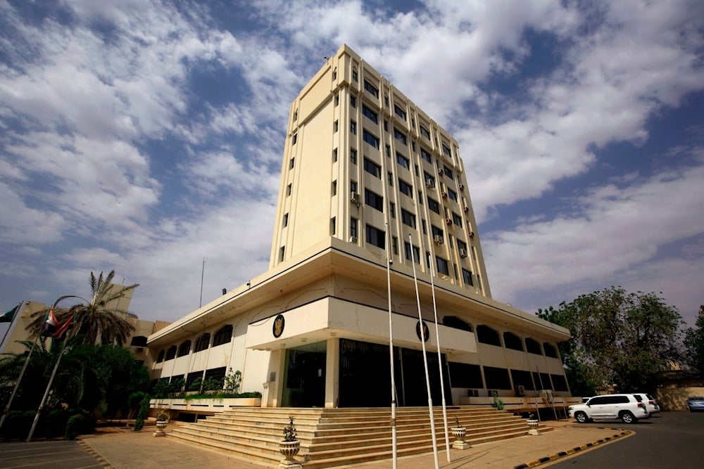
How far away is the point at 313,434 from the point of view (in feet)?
35.1

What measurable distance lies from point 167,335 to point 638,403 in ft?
122

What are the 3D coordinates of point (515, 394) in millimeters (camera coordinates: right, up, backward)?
(12784, -12536, -26297)

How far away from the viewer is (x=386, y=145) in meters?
28.6

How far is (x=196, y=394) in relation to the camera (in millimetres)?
22609

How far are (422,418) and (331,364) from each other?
452cm

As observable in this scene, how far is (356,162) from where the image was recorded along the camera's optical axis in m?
24.5

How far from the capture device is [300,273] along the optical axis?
18062 millimetres

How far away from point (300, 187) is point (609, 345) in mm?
36090

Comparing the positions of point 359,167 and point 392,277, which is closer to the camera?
point 392,277

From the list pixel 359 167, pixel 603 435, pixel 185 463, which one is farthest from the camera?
pixel 359 167

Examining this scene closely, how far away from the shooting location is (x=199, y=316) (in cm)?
2598

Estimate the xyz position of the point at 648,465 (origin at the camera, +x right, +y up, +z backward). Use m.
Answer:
(7.68, -6.01, -8.73)

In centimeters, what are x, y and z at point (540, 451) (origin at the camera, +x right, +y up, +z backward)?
(655, -754, -1171)

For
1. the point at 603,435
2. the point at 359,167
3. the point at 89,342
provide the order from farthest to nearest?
1. the point at 89,342
2. the point at 359,167
3. the point at 603,435

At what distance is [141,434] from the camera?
19.1 metres

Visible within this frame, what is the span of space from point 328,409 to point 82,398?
18369 millimetres

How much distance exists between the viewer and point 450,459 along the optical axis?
34.2ft

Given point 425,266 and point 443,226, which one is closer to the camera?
point 425,266

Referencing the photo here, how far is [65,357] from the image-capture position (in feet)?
65.0

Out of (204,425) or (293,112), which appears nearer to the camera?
(204,425)

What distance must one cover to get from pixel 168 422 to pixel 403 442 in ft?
54.2

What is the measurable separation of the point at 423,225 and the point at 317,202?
30.7ft
